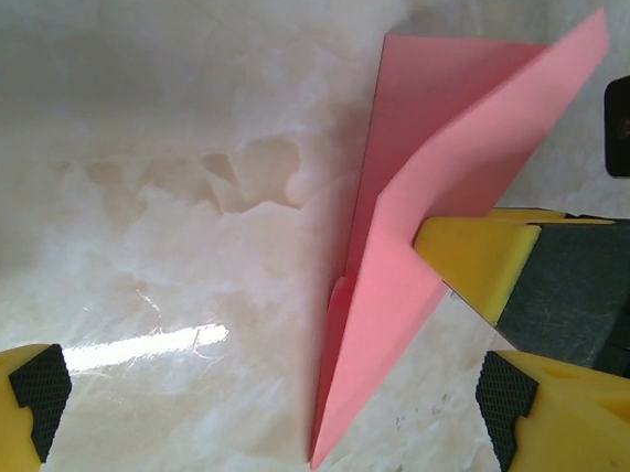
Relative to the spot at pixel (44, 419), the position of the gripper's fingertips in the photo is higher.
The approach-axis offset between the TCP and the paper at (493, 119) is 9 centimeters.
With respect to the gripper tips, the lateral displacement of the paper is 8 centimeters to the right.
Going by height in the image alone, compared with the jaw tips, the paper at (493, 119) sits higher.
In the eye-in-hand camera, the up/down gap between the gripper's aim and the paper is 3 centimeters up.
